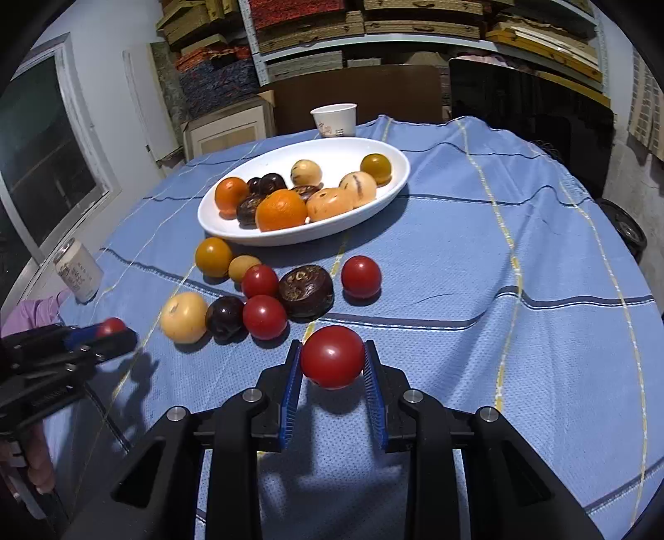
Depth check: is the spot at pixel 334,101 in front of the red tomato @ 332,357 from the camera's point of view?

no

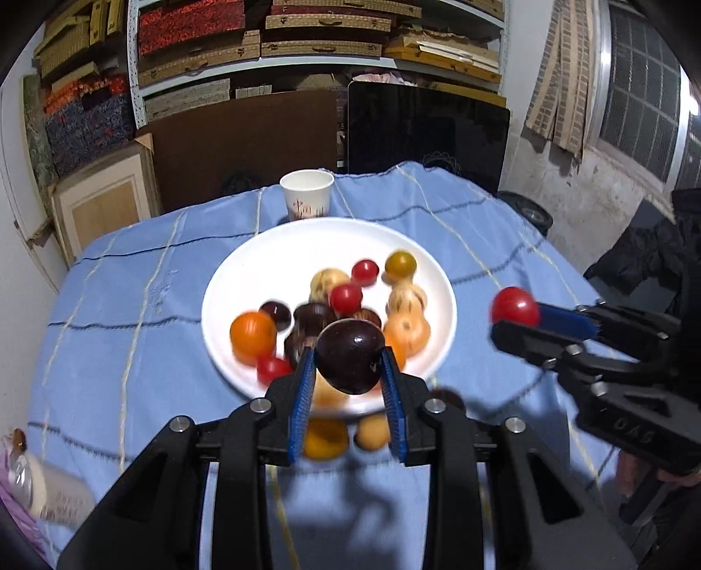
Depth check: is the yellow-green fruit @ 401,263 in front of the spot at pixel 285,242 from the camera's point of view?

yes

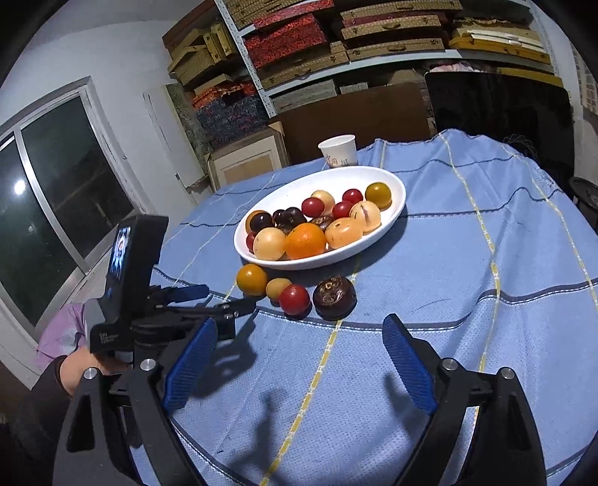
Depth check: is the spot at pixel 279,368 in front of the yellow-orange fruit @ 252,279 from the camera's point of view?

yes

